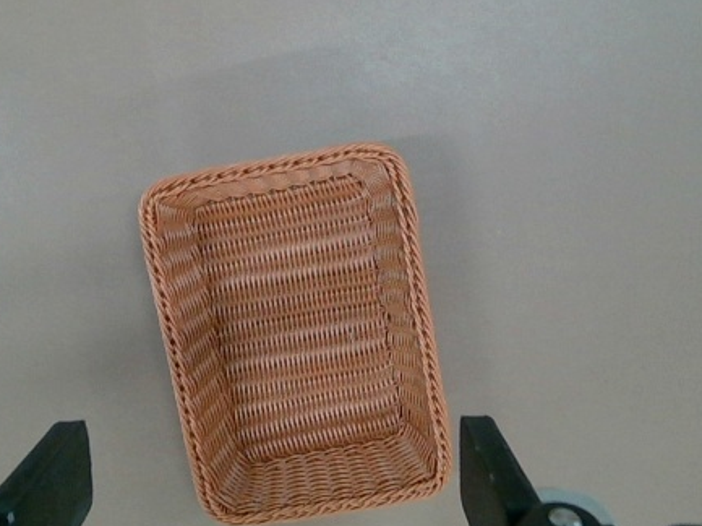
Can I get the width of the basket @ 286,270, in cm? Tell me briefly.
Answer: Measured across, the basket @ 286,270 comes to 24.2 cm.
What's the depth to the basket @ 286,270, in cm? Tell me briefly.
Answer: The estimated depth of the basket @ 286,270 from the camera is 62.2 cm.
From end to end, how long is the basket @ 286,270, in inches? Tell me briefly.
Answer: At full length, the basket @ 286,270 measures close to 13.4 in.
